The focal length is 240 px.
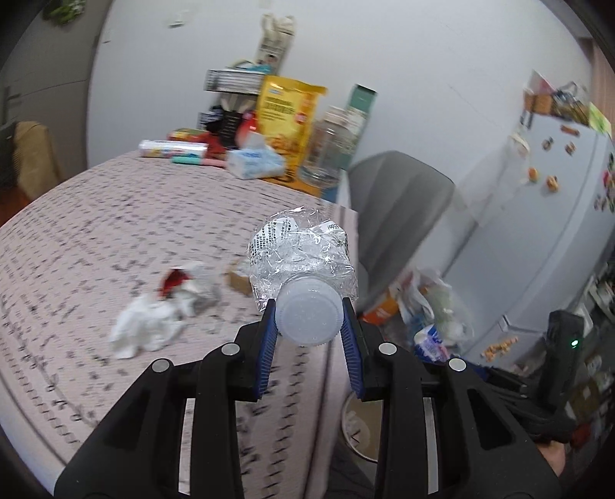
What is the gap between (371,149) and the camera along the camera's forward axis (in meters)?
0.925

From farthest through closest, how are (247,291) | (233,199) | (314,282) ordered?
1. (233,199)
2. (247,291)
3. (314,282)

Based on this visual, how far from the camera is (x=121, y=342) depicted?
0.529ft

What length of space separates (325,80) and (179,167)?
0.689m

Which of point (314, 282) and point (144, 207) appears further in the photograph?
point (144, 207)

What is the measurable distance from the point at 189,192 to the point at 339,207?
1.144 ft

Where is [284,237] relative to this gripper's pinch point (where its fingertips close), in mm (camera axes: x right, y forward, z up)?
(-15, 24, 41)

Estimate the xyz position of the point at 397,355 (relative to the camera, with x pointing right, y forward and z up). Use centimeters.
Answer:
(3.1, 7.2, -3.8)

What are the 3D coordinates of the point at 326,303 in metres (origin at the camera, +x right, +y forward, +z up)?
(0.009, 0.105, -0.026)

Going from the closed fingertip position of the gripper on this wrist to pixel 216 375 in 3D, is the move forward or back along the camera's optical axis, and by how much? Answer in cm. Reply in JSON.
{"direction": "back", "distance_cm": 6.9}

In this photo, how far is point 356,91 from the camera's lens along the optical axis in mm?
748

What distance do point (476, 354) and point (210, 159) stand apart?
1.213 meters

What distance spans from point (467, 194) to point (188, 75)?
1.467 m

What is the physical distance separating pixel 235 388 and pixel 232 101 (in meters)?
0.965

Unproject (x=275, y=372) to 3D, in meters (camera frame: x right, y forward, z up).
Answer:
(-0.031, 0.203, -0.122)

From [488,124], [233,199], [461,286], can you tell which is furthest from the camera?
[461,286]

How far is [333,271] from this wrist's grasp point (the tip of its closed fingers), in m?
0.028

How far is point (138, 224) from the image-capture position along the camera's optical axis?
30.6cm

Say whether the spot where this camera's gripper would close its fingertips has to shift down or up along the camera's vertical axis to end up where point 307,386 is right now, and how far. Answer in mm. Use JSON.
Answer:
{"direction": "down", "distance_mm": 100}

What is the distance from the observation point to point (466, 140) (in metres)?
0.806

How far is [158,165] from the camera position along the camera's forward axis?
49.6 centimetres

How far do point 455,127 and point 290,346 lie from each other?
1072mm

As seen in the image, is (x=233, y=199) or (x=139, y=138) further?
(x=139, y=138)

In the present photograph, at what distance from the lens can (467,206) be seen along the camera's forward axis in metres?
0.926

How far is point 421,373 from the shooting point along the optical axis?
6.5cm

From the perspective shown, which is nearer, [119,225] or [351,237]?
[119,225]

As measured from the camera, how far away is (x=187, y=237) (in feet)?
1.057
